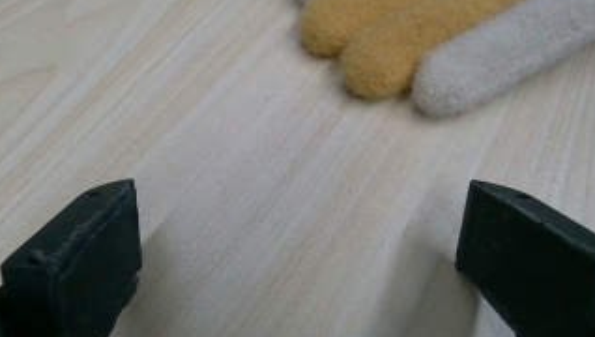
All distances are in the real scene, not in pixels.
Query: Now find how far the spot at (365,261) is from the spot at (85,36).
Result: It's about 11.8 cm.
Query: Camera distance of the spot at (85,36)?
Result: 13.6 cm, roughly.
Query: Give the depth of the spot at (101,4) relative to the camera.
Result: Around 14.4 cm.
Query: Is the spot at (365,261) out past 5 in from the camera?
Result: Nope
